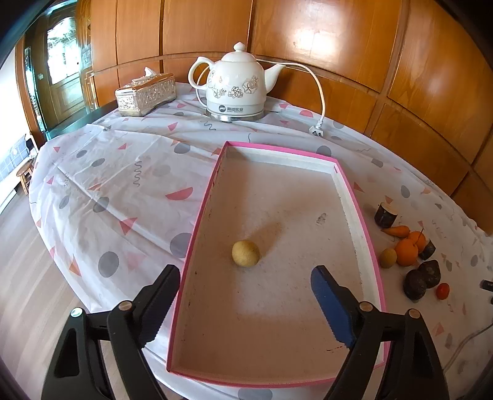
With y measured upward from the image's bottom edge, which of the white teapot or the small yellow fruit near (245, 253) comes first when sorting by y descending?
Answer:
The white teapot
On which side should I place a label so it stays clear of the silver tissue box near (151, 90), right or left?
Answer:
Right
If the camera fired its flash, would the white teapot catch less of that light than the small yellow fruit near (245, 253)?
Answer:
Yes
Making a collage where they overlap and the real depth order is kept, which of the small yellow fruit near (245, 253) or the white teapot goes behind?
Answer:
The white teapot
